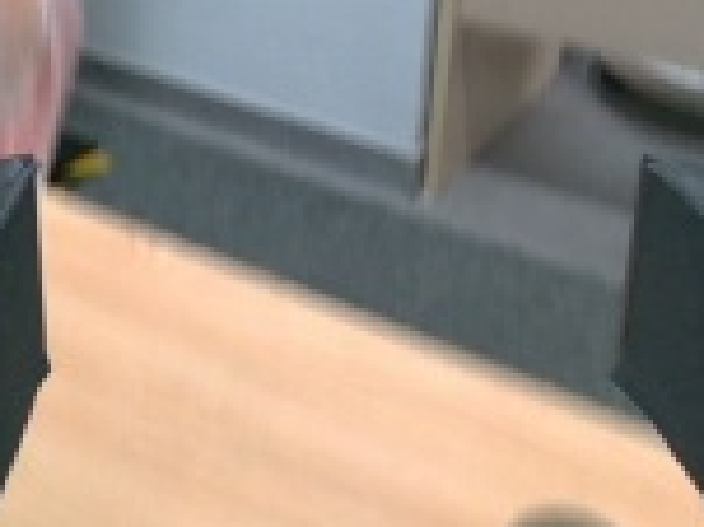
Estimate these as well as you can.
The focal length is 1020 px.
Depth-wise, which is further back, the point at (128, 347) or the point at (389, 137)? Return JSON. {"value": "point at (389, 137)"}
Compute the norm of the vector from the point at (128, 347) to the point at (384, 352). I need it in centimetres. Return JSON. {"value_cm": 11.9}
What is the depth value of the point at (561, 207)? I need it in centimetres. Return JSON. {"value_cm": 170.3}
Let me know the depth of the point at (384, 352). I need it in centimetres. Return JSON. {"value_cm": 48.1}
